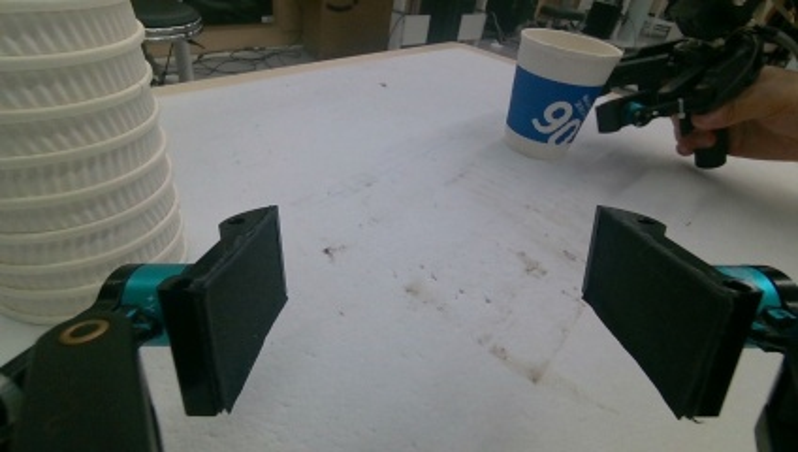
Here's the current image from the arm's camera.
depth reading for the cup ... 30.0 cm
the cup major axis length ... 10.8 cm
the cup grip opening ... 6.3 cm
